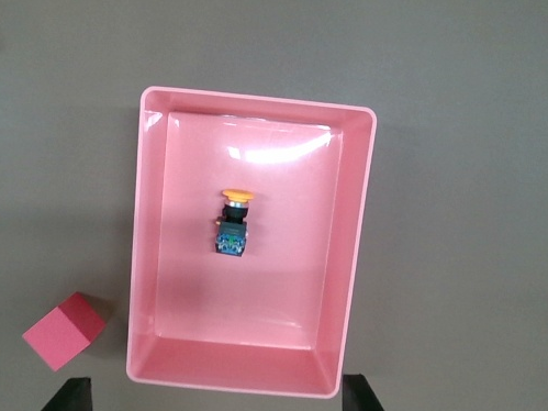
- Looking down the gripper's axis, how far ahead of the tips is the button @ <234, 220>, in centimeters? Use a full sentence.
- Measured along the approach axis, the fingertips are short of the button @ <234, 220> by 36.2 centimetres.
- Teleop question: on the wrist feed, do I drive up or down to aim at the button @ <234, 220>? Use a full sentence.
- In the wrist camera image, pointing straight at the button @ <234, 220> requires the gripper to move up.
